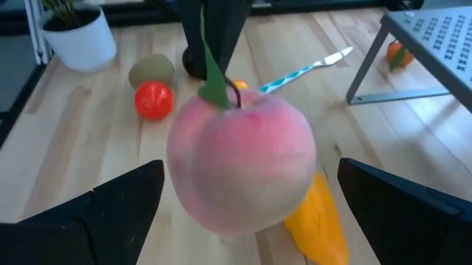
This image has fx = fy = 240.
Operator: The perforated metal stand seen at (x=433, y=32): still ahead of the fingertips after they advance 3 inches in the direction they face? (Y/N)
Robot: Y
Operator: Lateral offset, tool tip to the perforated metal stand seen at (x=433, y=32)? Tell me briefly.
Robot: It's 7.5 inches to the right.
Operator: Could you work out how far sideways the hand must move to line up with the pink fruit? Tell me briefly.
Robot: It's 0.3 inches to the left.
Operator: In the wrist cam view, is the perforated metal stand seen at (x=433, y=32) up or down from where the gripper points, and by how much? Tell me briefly.
Robot: Just 2.6 inches up.
Operator: From this vantage point, how far off is the pink fruit? Tell me briefly.
Robot: Roughly 3.7 inches from the viewpoint.
Operator: Gripper-frame vertical error to the pink fruit? Tell me briefly.
Robot: Approximately 0.6 inches up.
